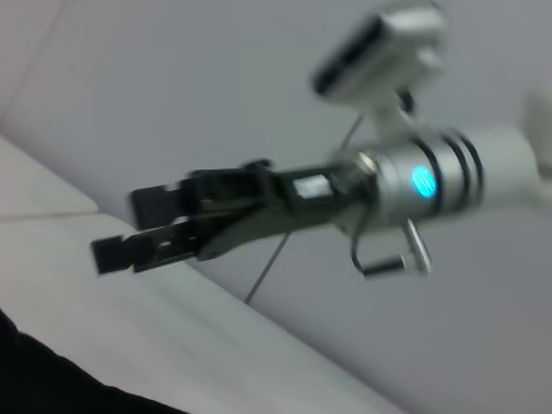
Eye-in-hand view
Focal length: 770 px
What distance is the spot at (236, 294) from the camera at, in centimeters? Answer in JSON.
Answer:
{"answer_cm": 82.5}
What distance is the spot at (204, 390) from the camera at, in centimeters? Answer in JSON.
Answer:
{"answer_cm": 57.6}
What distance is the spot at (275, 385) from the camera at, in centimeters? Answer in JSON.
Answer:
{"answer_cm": 66.1}
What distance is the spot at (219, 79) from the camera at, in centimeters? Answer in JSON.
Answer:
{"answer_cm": 81.8}
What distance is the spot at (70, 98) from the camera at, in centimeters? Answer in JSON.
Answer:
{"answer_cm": 85.9}
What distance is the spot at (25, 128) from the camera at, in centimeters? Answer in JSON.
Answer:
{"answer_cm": 87.5}
